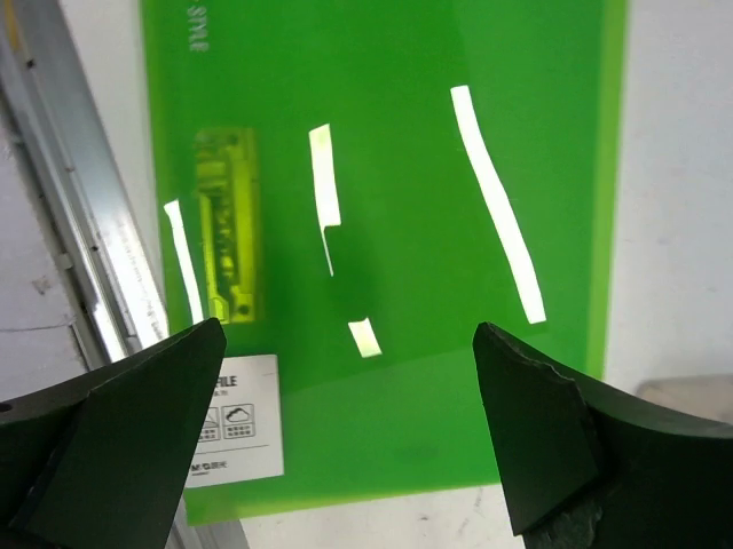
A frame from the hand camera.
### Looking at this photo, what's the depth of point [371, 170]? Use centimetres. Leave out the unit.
23.7

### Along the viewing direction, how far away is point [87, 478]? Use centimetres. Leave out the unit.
7.8

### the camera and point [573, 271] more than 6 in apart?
yep

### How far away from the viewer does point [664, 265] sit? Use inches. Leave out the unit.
10.5

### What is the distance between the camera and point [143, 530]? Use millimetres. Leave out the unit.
99

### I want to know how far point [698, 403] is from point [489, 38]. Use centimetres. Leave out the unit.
25.5

